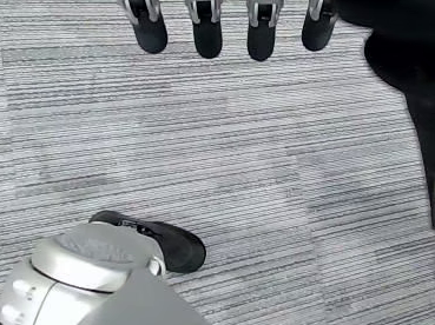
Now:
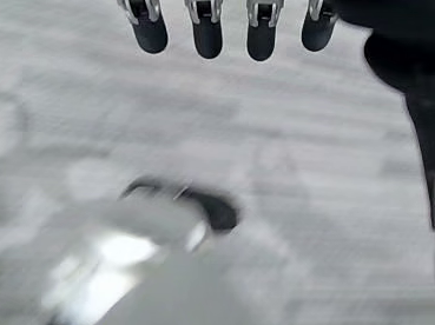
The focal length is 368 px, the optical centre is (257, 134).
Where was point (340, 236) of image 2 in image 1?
[349, 148]
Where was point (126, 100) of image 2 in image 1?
[117, 61]
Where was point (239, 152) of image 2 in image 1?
[237, 89]
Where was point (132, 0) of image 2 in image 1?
on the gripper
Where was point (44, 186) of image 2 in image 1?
[62, 156]
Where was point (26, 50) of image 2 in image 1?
[10, 32]
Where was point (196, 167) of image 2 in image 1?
[199, 111]
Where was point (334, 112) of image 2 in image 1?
hidden
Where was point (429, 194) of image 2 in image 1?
on the gripper
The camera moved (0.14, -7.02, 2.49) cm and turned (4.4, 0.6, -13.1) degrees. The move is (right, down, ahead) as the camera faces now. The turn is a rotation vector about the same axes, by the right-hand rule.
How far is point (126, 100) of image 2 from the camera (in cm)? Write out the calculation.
In image 1: (117, 61)
Lens distortion: small
Corrected for the turn = (117, 61) rotated by (-4.4, -0.6, 13.1) degrees = (132, 60)
Disparity in y = 60 - 100 = -40 px
Pixels from centre = 60 - 134 = -74 px
Depth = (focal length * move down - pixels from centre * move ahead) / disparity = (368 * (-7.02) - (-74) * 2.49) / (-40) = (-2583.36 - (-184.26)) / (-40) = -2399.1 / (-40) = 60.0 cm
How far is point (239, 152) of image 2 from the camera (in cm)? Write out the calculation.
In image 1: (237, 89)
Lens distortion: small
Corrected for the turn = (237, 89) rotated by (-4.4, -0.6, 13.1) degrees = (241, 113)
Disparity in y = 113 - 152 = -39 px
Pixels from centre = 113 - 134 = -21 px
Depth = (focal length * move down - pixels from centre * move ahead) / disparity = (368 * (-7.02) - (-21) * 2.49) / (-39) = (-2583.36 - (-52.29)) / (-39) = -2531.07 / (-39) = 64.9 cm
